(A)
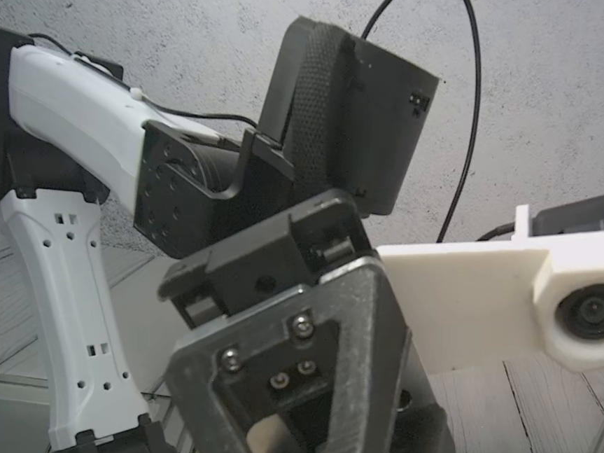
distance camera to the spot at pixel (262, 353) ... 5.0 in
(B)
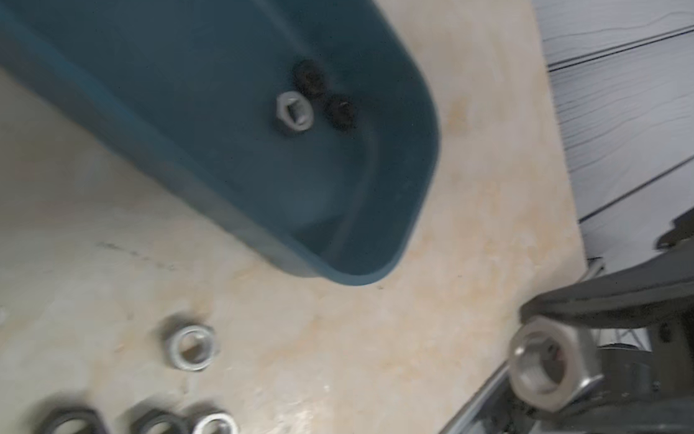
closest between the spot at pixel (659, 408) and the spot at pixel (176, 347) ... the spot at pixel (659, 408)
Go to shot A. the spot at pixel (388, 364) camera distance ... 4.3 in
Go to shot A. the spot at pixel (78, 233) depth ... 16.4 in
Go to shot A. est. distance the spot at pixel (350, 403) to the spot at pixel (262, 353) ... 1.4 in
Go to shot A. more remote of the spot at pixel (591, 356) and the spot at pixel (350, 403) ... the spot at pixel (591, 356)
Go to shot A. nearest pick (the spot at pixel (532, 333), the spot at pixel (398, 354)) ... the spot at pixel (398, 354)
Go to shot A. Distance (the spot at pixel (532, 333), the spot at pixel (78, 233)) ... 14.7 in
